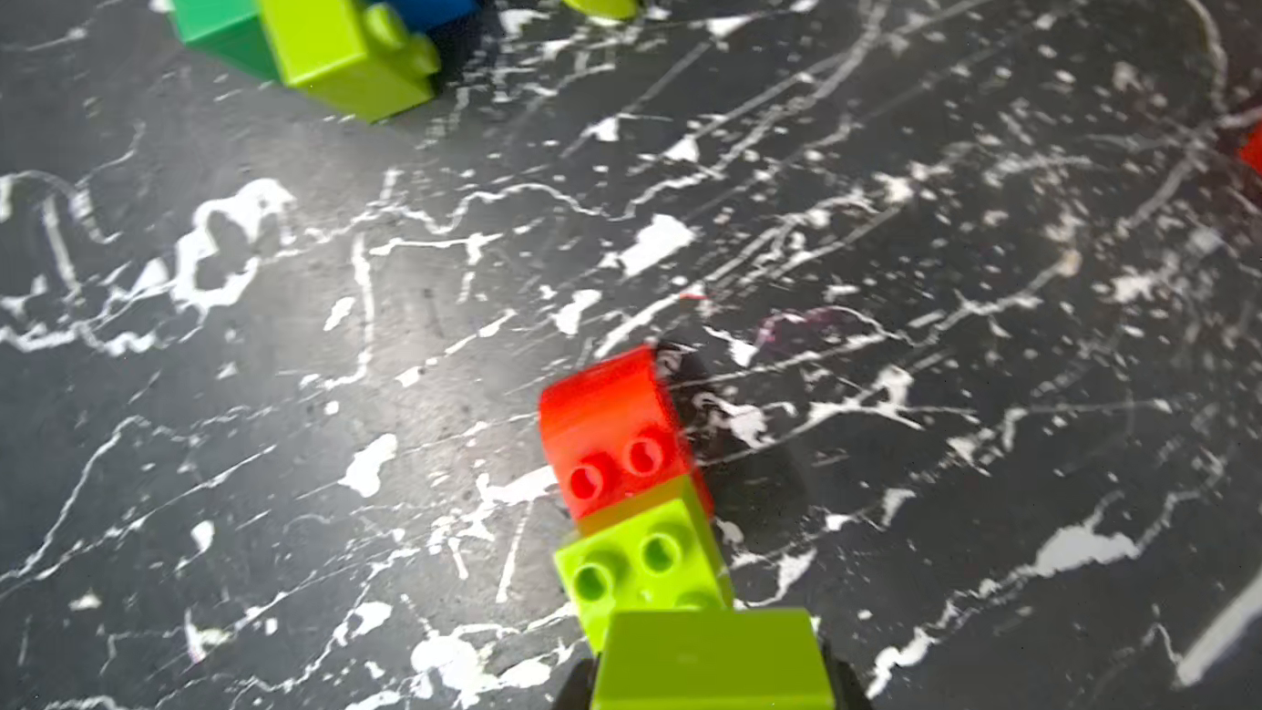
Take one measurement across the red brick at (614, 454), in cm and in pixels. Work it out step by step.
True size: about 3.3 cm
Edges: (556, 477), (681, 429)
Size in the image = sqrt((681 - 556)^2 + (477 - 429)^2) = 134 px
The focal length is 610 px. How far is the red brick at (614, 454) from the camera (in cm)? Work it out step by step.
Depth = focal length * true size / size in the image = 610 * 3.3 / 134 = 15.0 cm
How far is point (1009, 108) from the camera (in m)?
0.16
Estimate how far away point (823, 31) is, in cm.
16.3
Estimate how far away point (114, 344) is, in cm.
17.5
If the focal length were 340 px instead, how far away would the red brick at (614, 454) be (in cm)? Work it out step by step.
Depth = focal length * true size / size in the image = 340 * 3.3 / 134 = 8.4 cm
